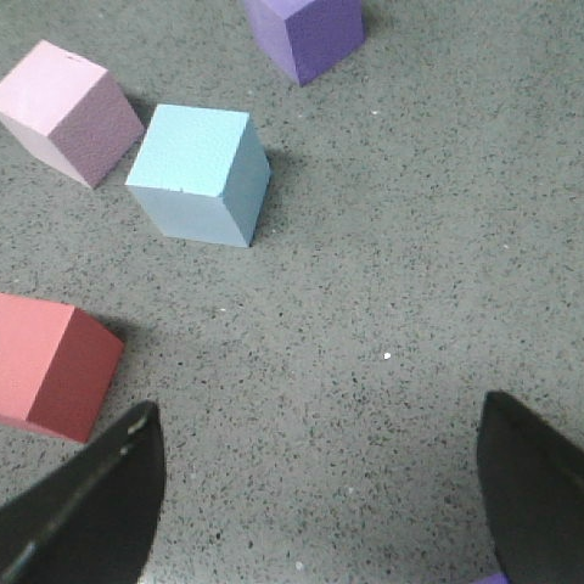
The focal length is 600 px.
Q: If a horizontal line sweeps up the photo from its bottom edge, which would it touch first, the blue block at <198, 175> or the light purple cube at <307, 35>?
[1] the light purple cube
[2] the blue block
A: 2
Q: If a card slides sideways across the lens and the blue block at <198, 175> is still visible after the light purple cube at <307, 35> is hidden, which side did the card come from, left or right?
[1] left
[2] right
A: 2
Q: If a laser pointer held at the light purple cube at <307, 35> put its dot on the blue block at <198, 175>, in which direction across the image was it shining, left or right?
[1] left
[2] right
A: 1
